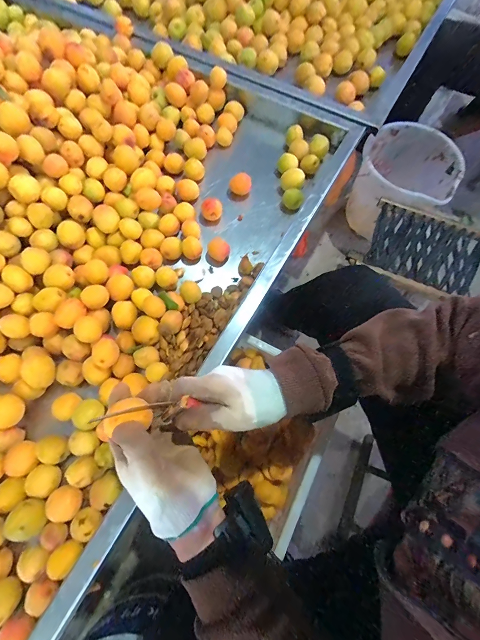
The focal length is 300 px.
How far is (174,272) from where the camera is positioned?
508 millimetres

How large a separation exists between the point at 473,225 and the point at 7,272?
4.170ft

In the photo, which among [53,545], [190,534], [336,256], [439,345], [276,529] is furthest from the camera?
[336,256]

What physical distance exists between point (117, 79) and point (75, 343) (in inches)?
19.88

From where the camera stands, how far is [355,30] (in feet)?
2.349

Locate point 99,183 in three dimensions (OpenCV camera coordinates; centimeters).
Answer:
(-24.7, -24.0, 52.4)

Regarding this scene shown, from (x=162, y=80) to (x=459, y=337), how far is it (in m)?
0.737

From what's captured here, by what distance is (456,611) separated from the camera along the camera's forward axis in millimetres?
204

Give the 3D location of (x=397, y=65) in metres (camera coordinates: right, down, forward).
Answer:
(0.376, -0.607, 0.710)

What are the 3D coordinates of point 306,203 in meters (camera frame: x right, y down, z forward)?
(0.115, -0.202, 0.516)

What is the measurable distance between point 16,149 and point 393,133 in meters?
0.900

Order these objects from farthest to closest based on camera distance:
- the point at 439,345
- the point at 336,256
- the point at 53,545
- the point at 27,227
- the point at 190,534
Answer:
the point at 336,256
the point at 27,227
the point at 53,545
the point at 439,345
the point at 190,534

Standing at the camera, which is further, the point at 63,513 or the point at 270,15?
the point at 270,15

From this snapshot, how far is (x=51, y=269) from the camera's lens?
1.500ft

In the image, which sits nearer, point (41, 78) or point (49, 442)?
point (49, 442)

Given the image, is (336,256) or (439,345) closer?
(439,345)

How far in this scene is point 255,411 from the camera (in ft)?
0.985

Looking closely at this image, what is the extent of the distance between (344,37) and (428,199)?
17.27 inches

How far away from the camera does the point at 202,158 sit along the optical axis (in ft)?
2.023

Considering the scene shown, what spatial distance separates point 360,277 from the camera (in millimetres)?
680

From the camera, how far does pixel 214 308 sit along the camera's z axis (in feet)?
1.634

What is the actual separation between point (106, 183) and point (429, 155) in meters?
0.852

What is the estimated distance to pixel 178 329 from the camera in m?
0.466
